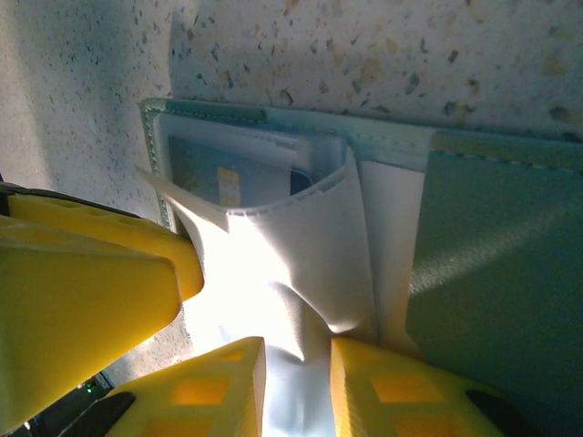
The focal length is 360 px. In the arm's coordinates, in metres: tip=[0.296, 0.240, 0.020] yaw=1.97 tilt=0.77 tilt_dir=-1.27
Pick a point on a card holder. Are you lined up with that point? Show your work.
Card holder: pixel (492, 264)
Going straight down, the gripper lands at: (301, 351)
Error right in the picture ≈ 0.037 m
Error up in the picture ≈ 0.037 m
Picture right, in the arm's axes = (cos(yaw), sin(yaw)) = (cos(1.97), sin(1.97)) = (-0.389, 0.921)
Picture up, in the arm's axes = (-sin(yaw), cos(yaw)) = (-0.921, -0.389)
Move = error right * picture right + error up * picture up = 0.037 * (-0.389, 0.921) + 0.037 * (-0.921, -0.389) = (-0.048, 0.020) m
Target = tip + move = (0.296, 0.240) + (-0.048, 0.020) = (0.248, 0.260) m
Length of the move = sqrt((-0.048)^2 + 0.020^2) = 0.052 m
Lined up (within 0.02 m)? 0.052 >= 0.02, so no
